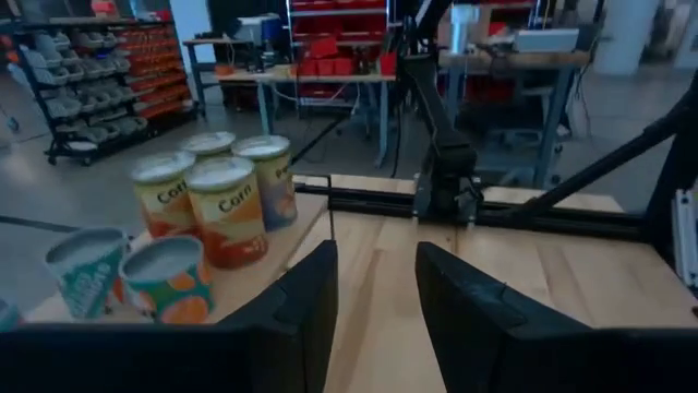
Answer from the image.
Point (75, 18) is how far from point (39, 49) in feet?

Roughly 1.8 ft in a straight line.

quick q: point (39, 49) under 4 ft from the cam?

No

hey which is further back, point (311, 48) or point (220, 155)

Point (311, 48) is farther.

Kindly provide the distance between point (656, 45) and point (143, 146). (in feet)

Roughly 21.7 ft in a straight line.

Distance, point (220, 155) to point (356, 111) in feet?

The distance is about 12.1 ft.

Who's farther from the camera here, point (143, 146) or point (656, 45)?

Point (656, 45) is deeper.

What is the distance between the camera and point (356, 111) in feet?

It's about 13.0 ft away.

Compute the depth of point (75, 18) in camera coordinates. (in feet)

Approximately 11.5 ft.

